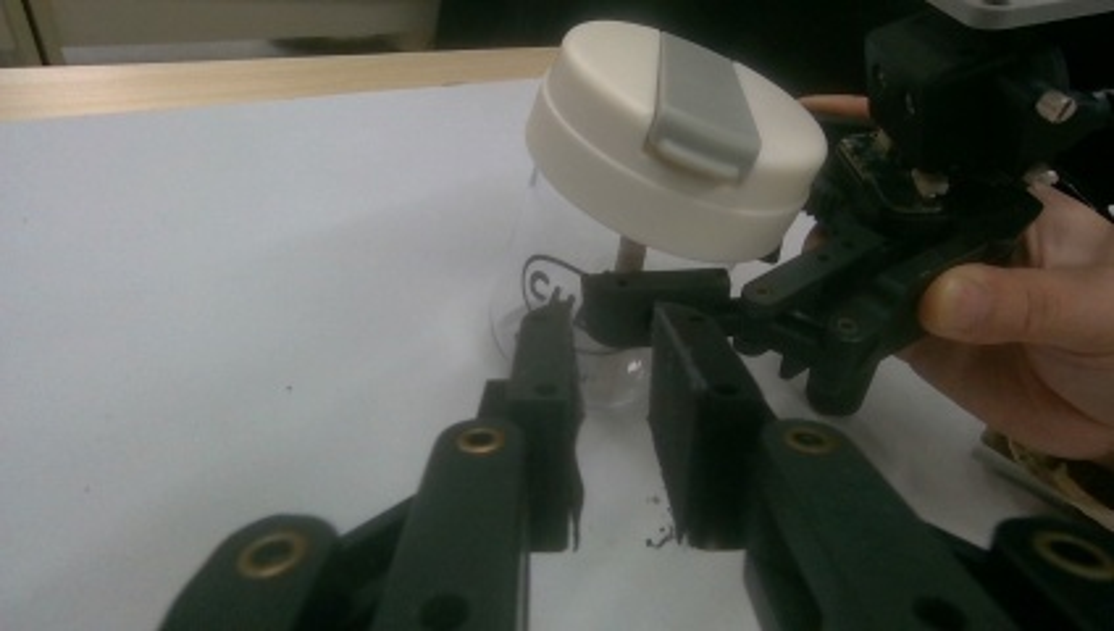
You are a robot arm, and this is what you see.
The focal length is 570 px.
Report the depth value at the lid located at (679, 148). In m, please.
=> 0.128 m
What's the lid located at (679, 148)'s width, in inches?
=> 2.9 in
